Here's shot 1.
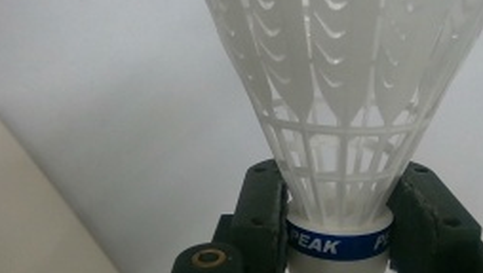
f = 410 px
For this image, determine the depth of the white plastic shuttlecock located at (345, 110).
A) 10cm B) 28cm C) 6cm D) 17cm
C)
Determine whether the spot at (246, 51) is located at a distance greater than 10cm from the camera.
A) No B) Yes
A)
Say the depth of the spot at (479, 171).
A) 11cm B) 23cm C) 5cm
B)
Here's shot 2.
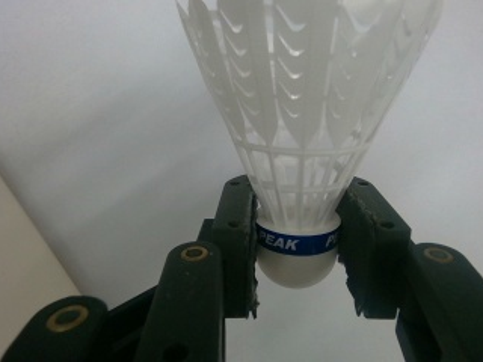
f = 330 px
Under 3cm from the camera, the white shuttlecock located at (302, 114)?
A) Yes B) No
B)
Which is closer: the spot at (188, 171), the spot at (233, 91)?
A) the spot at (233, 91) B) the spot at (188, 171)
A)
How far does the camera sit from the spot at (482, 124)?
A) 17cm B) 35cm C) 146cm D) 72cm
A)
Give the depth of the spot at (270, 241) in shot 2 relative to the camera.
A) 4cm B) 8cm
B)
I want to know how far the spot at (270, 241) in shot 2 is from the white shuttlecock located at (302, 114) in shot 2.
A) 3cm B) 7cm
A)
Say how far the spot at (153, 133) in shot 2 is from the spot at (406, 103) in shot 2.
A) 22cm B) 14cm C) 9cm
B)
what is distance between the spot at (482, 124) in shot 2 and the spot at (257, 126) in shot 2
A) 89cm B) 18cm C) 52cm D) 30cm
B)
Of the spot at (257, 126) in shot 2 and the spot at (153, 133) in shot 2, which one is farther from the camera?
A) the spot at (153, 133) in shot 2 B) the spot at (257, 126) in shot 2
A)
